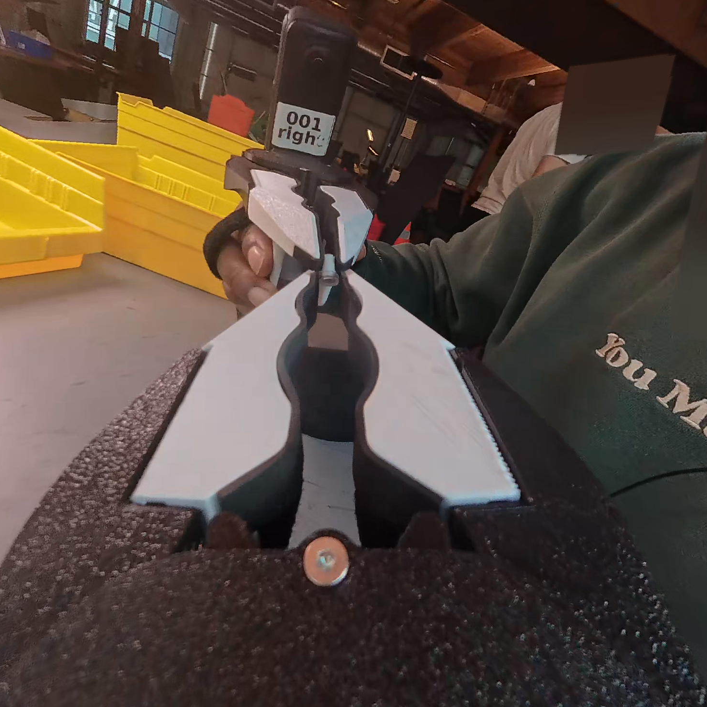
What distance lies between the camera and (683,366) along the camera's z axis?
8.69 inches

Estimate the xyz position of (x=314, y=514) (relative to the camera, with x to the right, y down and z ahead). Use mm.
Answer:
(-28, 105, 271)

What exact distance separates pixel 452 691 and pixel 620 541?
3.5 centimetres

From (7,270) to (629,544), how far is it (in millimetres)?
467

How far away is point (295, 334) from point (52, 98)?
3.925 feet

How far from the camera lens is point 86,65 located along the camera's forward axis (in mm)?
3357

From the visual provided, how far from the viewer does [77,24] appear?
3.243 metres

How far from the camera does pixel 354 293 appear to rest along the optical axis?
0.120 metres

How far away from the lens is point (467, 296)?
43.4cm

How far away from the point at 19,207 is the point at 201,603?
545 mm

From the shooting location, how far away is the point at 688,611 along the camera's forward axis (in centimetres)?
18.7

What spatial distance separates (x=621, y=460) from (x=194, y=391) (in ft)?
0.767

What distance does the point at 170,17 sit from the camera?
12.210ft

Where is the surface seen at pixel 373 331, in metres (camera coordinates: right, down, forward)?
(0.005, -0.007, 0.103)

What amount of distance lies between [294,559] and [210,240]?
0.718 feet

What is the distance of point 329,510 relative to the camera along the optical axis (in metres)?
0.279

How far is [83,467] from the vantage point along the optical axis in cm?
6.8

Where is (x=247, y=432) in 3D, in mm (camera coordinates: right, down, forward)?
(-21, 15, 76)
